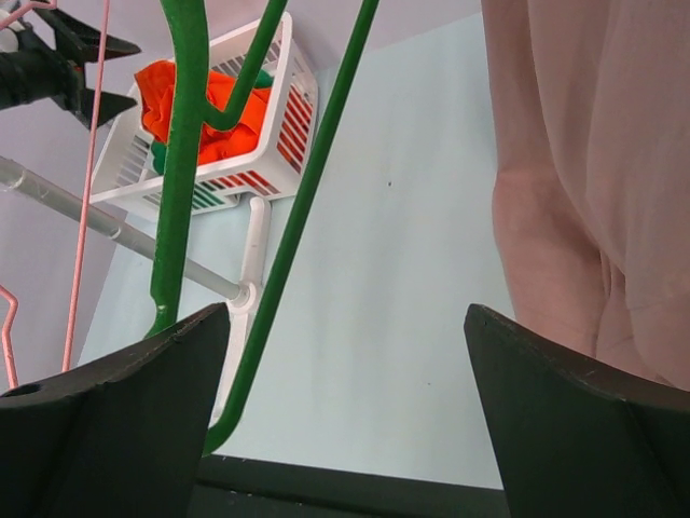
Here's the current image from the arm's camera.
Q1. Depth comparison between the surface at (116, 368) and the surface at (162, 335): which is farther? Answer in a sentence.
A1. Measured from the camera, the farther of the surface at (116, 368) and the surface at (162, 335) is the surface at (162, 335).

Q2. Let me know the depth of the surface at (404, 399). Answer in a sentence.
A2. The distance between the lens and the surface at (404, 399) is 0.501 metres.

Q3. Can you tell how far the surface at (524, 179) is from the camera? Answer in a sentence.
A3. The camera sees the surface at (524, 179) at a depth of 0.510 metres.

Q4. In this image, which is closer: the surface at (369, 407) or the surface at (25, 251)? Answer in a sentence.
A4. Comparing the surface at (369, 407) with the surface at (25, 251), the nearer to the camera is the surface at (369, 407).

